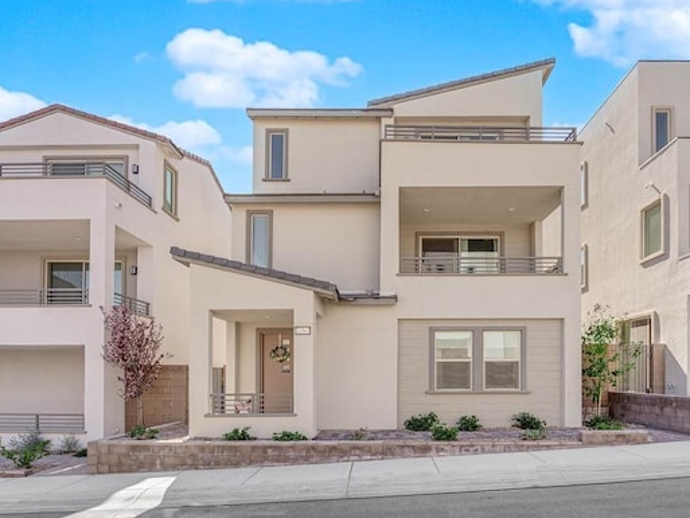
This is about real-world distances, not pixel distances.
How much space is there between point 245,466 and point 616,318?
1374cm

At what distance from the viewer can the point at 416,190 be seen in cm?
1651

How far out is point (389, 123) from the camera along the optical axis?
19446 millimetres

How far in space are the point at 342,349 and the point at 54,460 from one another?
21.8ft

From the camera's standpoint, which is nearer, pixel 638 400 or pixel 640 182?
pixel 638 400

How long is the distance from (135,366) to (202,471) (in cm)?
475

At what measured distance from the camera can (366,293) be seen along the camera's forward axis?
55.0 ft

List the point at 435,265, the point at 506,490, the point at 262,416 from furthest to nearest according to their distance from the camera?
the point at 435,265, the point at 262,416, the point at 506,490

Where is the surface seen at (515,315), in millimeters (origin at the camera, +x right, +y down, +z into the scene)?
(3942, 1303, 15816)

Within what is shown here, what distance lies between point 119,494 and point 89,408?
5791 millimetres

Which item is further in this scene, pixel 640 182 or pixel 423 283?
pixel 640 182

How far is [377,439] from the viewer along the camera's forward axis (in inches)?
560

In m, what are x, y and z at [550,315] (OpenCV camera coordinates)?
(4.74, 1.30, 15.75)

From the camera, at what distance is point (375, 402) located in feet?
52.4

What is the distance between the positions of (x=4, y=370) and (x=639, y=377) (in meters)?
17.4

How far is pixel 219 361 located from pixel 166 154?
6352 mm

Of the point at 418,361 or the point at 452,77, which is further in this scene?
the point at 452,77

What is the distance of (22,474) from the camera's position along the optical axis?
13.4 meters

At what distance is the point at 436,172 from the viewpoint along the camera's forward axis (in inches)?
641

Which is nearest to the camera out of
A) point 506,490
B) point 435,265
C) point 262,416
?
point 506,490

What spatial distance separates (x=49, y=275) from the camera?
19.9 metres

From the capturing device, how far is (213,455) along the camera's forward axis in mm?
12934

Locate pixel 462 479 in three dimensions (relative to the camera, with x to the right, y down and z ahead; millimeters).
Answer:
(1853, 3491, 10890)
